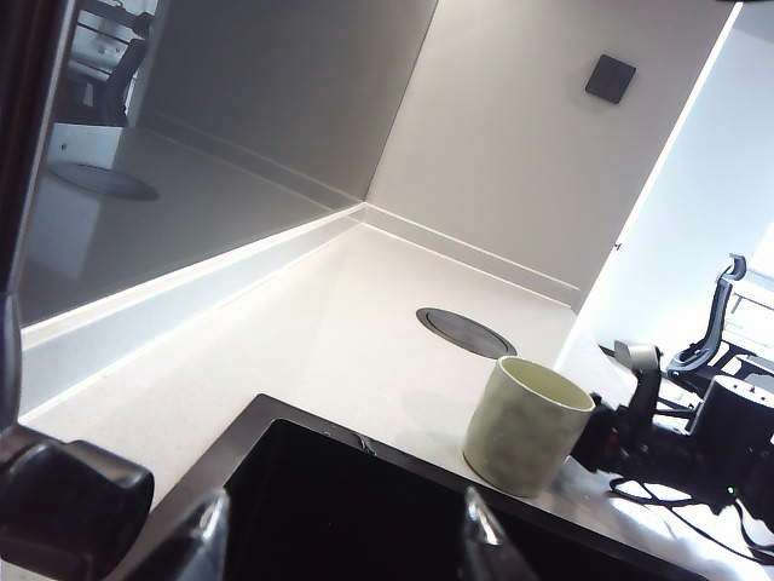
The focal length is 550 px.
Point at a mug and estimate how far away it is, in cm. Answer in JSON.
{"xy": [530, 416], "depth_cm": 44.4}
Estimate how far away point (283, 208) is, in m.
0.77
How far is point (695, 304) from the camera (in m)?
3.69
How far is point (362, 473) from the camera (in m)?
0.43
